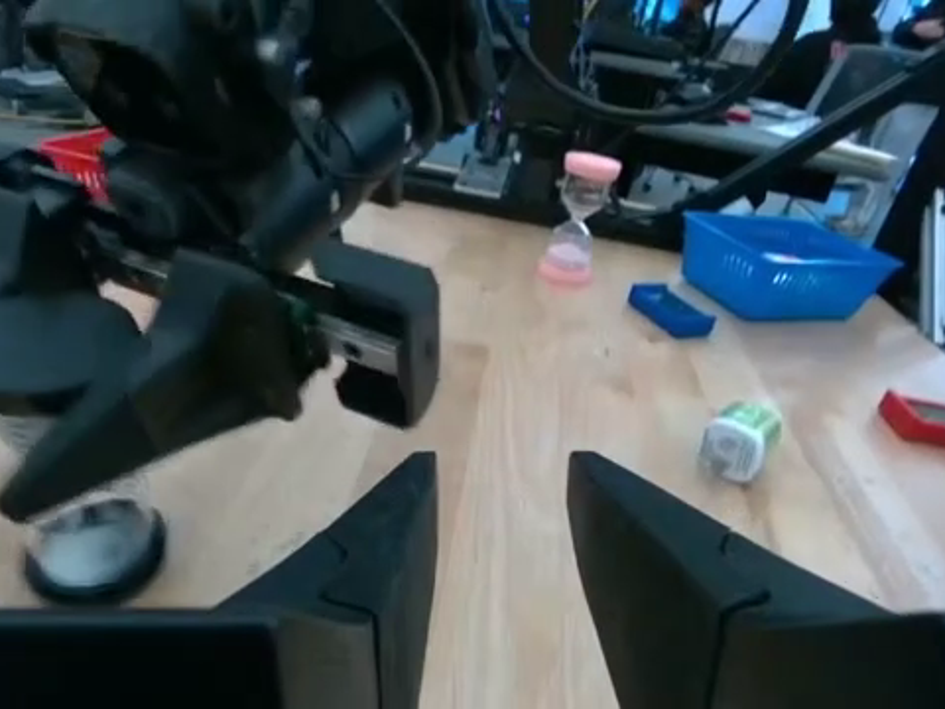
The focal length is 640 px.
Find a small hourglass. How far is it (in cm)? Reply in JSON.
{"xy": [595, 170], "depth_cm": 48.4}
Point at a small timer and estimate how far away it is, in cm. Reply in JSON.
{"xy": [940, 424], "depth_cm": 38.0}
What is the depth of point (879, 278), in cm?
52.1
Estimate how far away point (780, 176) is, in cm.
59.9
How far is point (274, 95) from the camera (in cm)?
17.1
